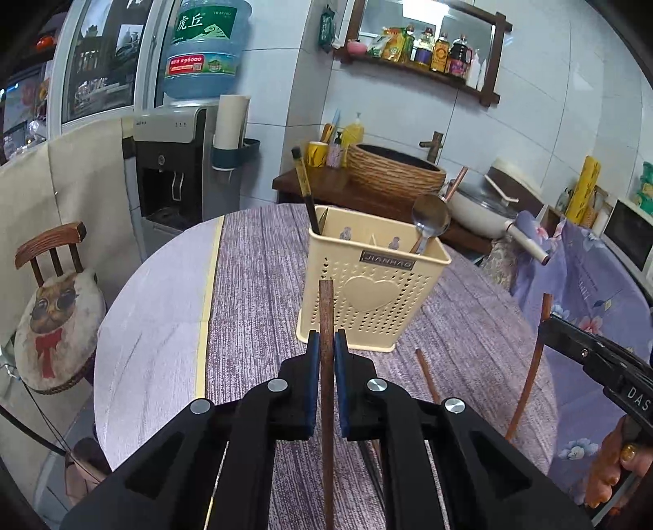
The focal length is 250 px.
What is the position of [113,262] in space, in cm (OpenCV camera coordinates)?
(-79.6, -4.1, 68.0)

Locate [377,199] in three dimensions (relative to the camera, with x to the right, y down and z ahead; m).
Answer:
(0.169, -0.249, 0.800)

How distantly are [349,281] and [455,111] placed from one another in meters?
1.11

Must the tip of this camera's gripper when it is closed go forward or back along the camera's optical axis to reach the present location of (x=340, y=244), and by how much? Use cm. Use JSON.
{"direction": "forward", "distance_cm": 8.4}

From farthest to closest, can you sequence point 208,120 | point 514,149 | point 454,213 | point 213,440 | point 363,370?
point 514,149
point 454,213
point 208,120
point 363,370
point 213,440

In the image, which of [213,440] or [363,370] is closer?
[213,440]

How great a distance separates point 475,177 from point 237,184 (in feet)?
3.53

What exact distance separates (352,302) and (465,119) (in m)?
1.13

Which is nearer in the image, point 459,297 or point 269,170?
point 459,297

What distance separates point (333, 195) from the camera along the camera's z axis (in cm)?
77.3

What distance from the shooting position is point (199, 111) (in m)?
0.51

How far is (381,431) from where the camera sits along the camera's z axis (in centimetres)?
6.4

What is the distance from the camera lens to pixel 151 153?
59.5 cm

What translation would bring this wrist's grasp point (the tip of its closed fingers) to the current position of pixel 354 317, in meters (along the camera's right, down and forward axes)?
(0.031, 0.015, 0.147)

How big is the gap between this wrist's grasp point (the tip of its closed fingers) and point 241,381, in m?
0.17

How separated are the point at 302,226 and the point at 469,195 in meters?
0.55

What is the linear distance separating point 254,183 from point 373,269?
0.81m

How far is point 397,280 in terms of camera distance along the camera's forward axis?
0.24 metres

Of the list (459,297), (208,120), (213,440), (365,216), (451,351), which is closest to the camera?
(213,440)

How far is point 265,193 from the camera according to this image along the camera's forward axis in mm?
907

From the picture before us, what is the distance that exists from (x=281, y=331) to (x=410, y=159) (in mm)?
964

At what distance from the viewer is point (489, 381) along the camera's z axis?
0.29 meters

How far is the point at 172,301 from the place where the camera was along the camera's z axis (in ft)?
1.01

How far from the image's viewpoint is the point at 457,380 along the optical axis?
291mm

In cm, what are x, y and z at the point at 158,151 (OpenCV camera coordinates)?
(-53.0, -38.6, 58.4)

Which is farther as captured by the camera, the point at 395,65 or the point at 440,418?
the point at 395,65

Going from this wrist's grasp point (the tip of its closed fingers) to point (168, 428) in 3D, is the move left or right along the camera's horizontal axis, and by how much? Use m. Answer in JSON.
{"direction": "left", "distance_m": 0.048}
